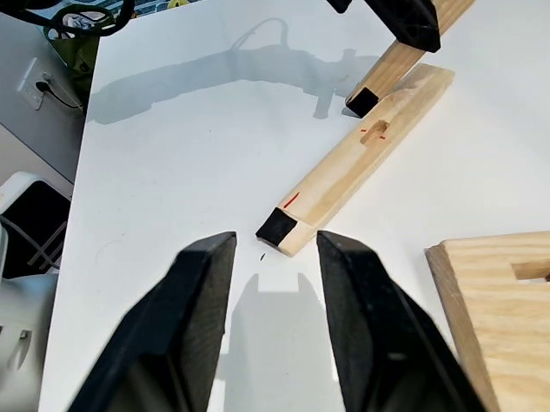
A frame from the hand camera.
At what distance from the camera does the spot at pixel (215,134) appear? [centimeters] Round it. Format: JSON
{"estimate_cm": 28}

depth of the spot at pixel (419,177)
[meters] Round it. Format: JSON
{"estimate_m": 0.22}

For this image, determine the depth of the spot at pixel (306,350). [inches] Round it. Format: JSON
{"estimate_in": 6}

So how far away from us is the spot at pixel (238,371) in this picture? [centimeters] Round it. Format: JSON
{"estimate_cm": 16}

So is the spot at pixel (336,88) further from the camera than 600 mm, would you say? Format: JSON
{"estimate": false}

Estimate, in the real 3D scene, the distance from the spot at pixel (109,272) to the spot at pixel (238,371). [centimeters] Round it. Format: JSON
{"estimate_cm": 13}

